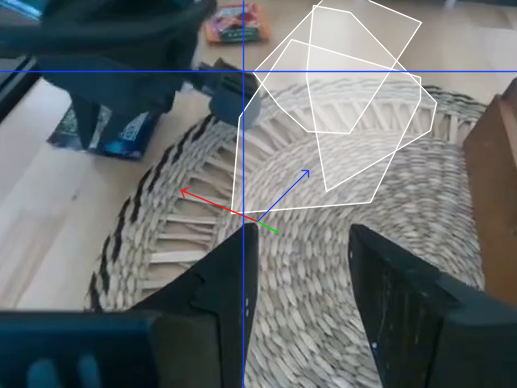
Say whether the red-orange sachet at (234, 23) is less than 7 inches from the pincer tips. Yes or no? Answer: no
